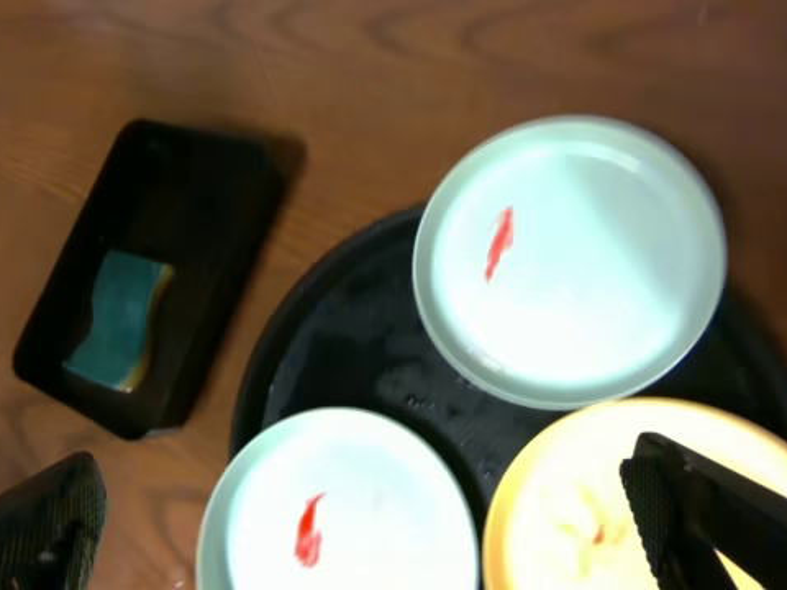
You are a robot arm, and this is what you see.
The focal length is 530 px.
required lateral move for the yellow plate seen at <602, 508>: right
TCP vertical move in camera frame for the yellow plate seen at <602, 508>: down
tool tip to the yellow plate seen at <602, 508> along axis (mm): 161
